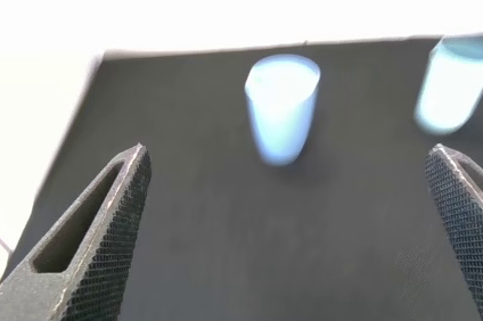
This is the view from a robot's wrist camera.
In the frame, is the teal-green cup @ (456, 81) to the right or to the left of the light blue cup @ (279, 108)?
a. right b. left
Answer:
a
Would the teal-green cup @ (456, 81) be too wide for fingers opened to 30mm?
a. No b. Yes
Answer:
b
